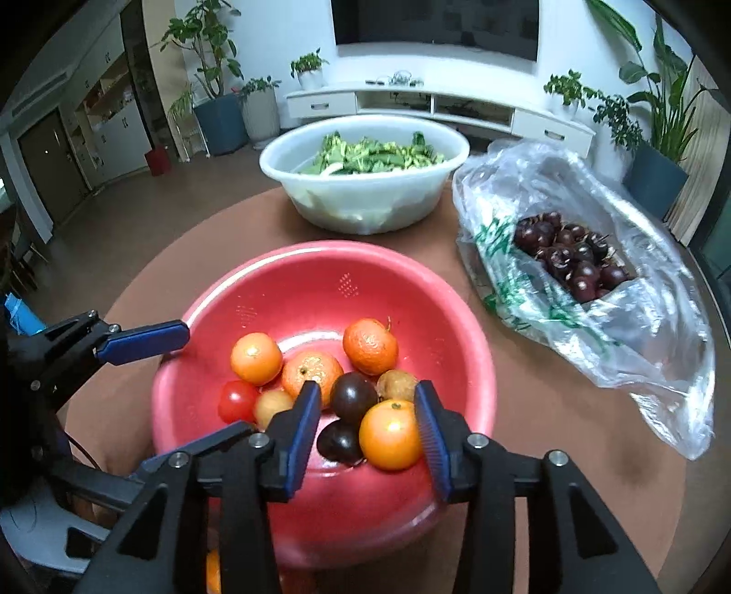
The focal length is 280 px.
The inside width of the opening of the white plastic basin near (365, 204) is 0.220 metres.
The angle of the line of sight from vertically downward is 40 degrees.
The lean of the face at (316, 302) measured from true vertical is 31 degrees.
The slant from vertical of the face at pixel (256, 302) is 22 degrees.
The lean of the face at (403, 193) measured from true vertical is 18 degrees.
